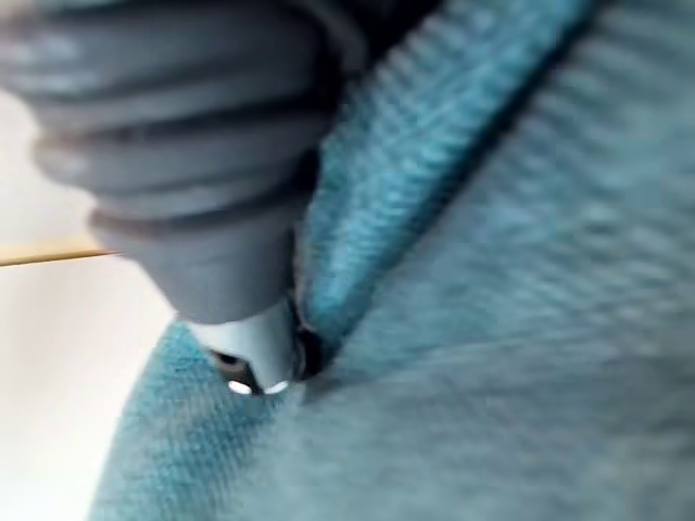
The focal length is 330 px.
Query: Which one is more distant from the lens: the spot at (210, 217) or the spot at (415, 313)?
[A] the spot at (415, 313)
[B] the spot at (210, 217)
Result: A
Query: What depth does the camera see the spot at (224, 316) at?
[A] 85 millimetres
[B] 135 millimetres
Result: A
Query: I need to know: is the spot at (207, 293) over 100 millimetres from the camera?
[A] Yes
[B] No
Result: B
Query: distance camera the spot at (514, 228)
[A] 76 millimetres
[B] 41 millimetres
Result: A
